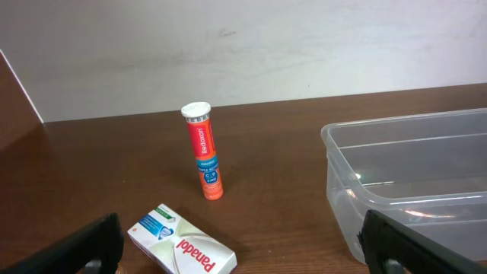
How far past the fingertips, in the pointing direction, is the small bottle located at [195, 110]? about 19.3 cm
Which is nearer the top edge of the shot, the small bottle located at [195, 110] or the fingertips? the small bottle located at [195, 110]
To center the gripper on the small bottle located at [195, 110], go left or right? left
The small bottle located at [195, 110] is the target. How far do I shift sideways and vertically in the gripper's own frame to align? left 5.4 cm, then down 2.3 cm
